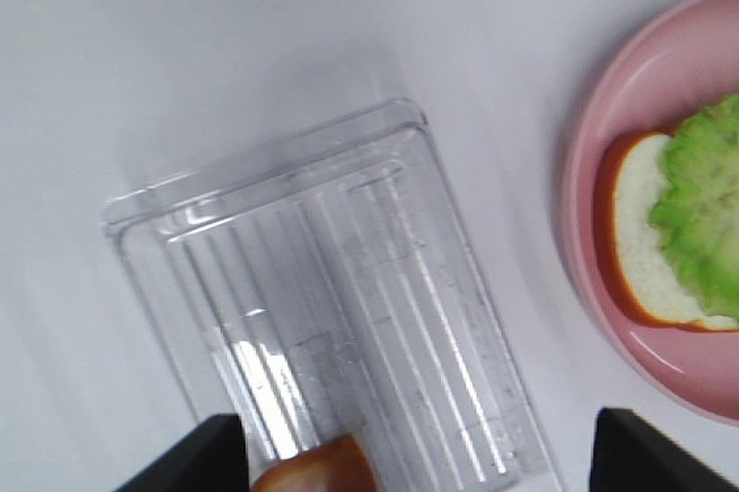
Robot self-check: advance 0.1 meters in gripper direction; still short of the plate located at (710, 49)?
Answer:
yes
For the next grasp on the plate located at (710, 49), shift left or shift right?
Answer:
right
